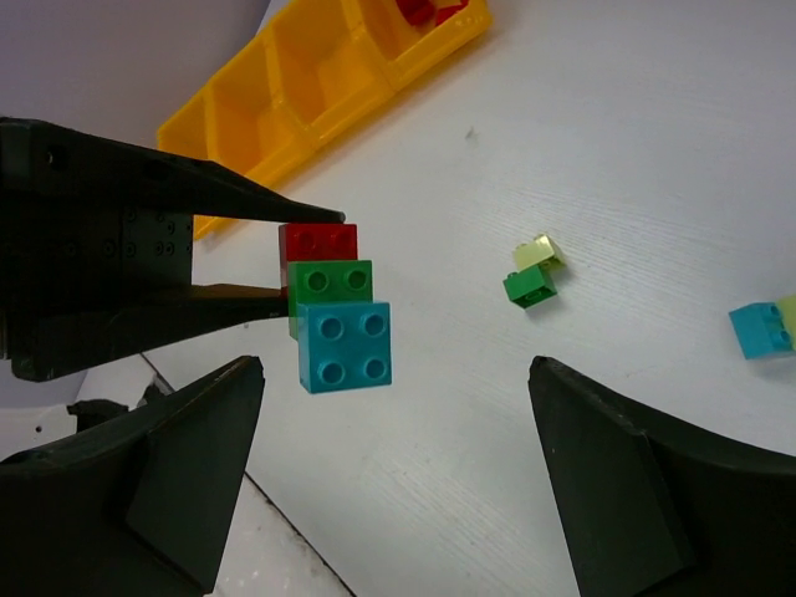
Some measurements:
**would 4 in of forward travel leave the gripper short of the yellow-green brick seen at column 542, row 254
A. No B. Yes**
B

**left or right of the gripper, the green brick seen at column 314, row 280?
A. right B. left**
B

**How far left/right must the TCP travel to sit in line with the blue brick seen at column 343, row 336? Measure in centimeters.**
left: 1.8 cm

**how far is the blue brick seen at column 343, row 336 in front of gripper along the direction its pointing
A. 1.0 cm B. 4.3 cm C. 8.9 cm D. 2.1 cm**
D

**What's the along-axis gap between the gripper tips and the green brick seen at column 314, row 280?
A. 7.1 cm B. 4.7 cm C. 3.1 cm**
B

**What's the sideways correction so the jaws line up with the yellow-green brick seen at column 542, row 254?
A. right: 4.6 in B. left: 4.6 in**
A

